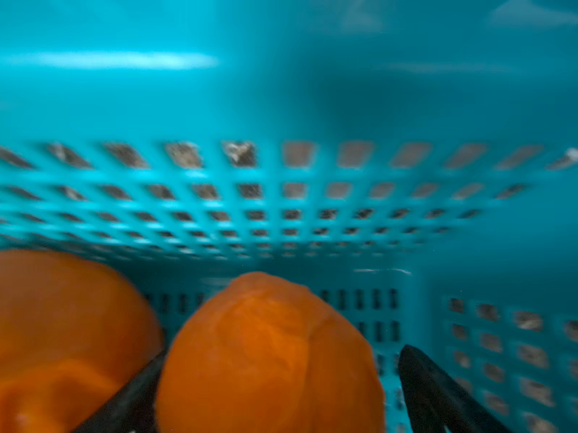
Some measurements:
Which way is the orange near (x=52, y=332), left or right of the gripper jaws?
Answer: left
